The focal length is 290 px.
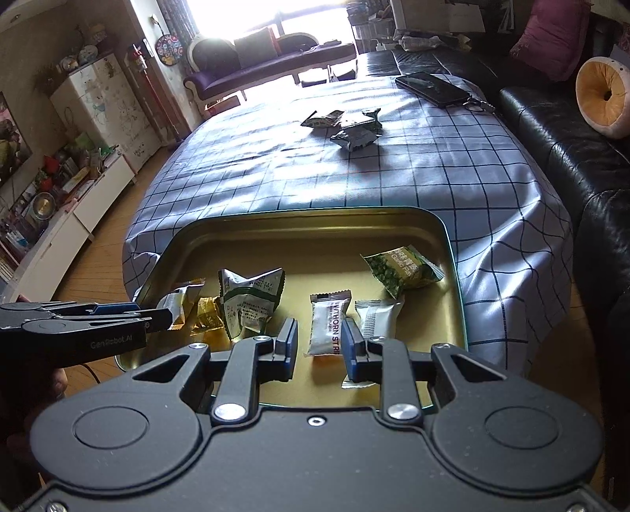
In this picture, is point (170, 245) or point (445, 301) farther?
point (170, 245)

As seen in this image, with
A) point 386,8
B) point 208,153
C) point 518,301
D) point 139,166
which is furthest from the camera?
point 139,166

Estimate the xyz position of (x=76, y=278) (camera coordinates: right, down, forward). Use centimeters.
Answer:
(-166.4, 14.7, 152.2)

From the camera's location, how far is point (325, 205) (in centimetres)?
33.2

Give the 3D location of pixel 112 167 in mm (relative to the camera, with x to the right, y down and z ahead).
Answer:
(-1695, -744, 1920)

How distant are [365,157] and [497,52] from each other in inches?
75.50

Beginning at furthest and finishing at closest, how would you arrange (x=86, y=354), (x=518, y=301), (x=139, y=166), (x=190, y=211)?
1. (x=139, y=166)
2. (x=190, y=211)
3. (x=518, y=301)
4. (x=86, y=354)

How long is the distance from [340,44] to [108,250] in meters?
2.54

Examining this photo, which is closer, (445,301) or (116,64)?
(445,301)

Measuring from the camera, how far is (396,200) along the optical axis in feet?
1.02

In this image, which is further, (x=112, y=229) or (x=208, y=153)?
(x=112, y=229)

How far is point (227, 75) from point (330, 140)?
274.4 cm

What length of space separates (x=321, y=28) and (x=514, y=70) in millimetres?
2119

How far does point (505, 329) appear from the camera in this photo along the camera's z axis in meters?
0.18

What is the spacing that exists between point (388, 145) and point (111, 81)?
2923 millimetres

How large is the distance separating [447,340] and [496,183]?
204 mm

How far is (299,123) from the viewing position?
1.616 ft

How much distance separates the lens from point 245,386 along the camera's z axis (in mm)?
66

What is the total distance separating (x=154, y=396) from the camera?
0.06 metres

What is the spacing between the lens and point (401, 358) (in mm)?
80

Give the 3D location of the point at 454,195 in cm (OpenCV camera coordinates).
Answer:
(15.3, -6.9, 29.7)

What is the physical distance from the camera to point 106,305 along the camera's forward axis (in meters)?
0.20

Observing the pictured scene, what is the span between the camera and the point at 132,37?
1.70m
